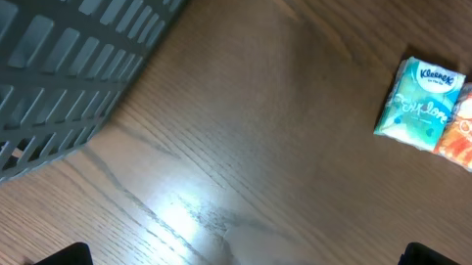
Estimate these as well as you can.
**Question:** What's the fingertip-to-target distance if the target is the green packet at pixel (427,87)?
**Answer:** I'd put it at 26.4 cm.

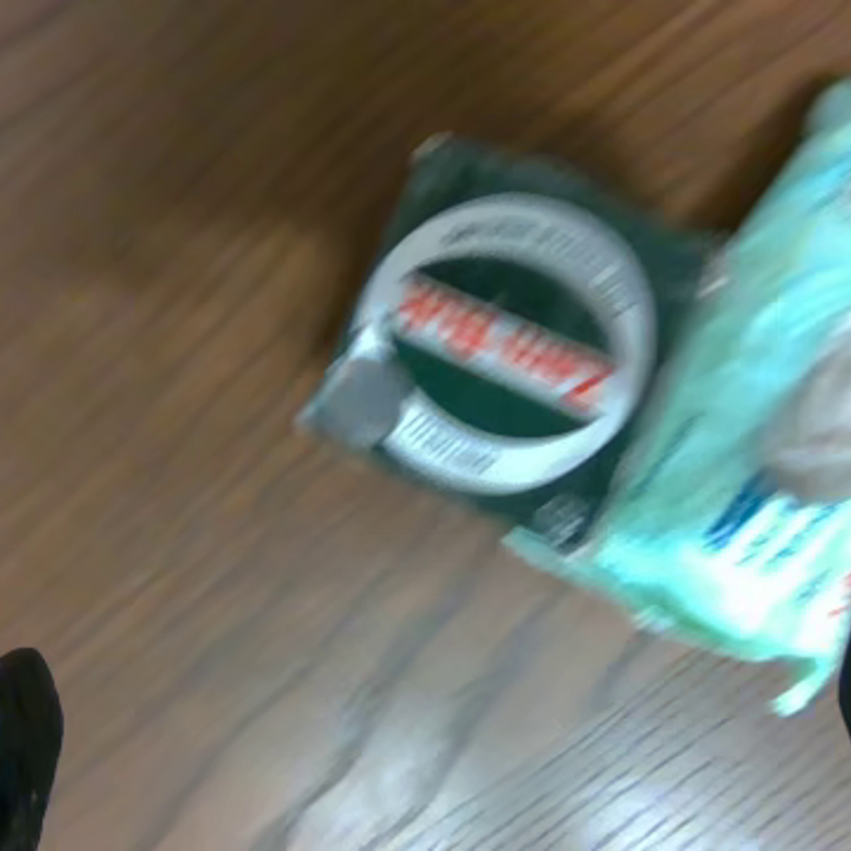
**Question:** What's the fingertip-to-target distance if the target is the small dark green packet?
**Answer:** I'd put it at 8.2 cm.

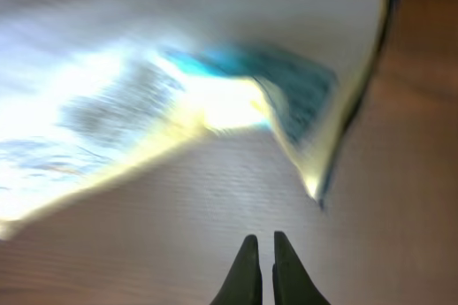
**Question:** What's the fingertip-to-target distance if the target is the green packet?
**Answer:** I'd put it at 13.2 cm.

